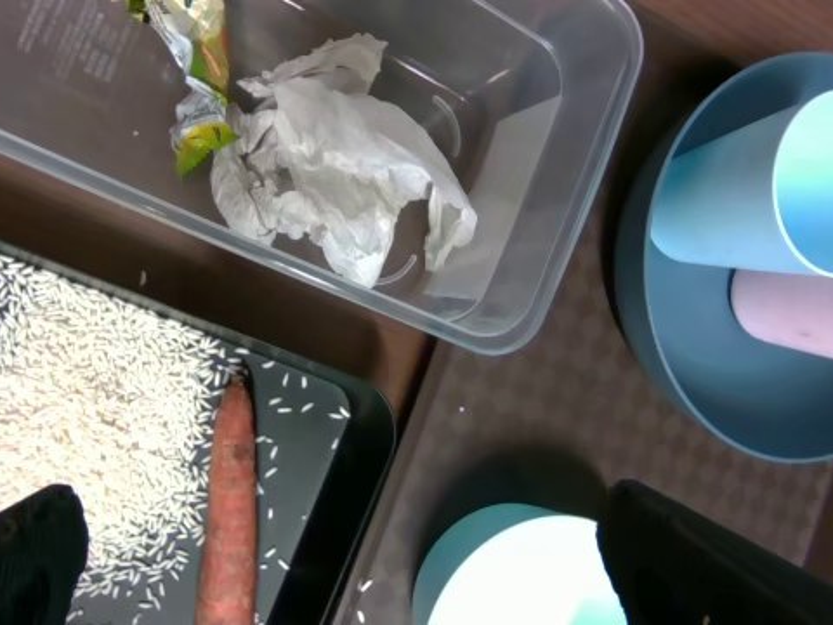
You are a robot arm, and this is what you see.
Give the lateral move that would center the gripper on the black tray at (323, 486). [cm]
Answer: left: 0.6
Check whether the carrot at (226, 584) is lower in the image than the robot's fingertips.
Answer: yes
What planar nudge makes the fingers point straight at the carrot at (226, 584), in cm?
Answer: left: 4.8 and down: 14.0
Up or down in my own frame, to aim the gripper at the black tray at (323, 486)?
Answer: down
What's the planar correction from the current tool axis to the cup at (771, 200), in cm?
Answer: right: 17.9 and up: 1.3
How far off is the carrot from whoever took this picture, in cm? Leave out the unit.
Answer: 24.4
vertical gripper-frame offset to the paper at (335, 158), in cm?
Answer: up: 3.1
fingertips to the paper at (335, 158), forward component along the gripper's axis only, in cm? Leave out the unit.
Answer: 14.7
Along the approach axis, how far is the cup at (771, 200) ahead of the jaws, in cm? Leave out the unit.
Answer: 15.6
